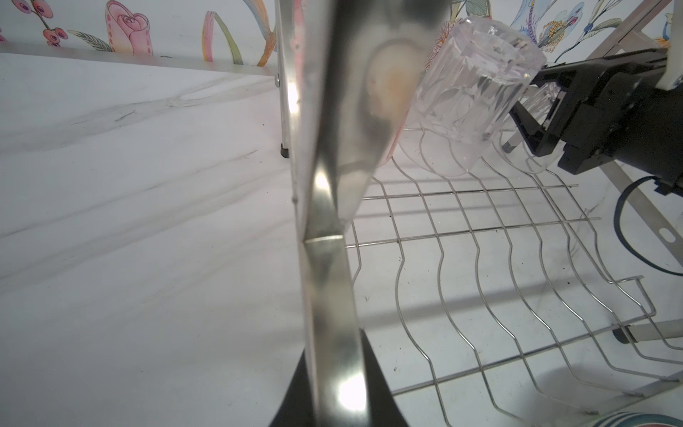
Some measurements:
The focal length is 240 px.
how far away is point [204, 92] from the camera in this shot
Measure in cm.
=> The camera is 28.7 cm from point [204, 92].
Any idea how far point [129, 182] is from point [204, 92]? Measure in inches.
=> Roughly 5.2 in in a straight line.
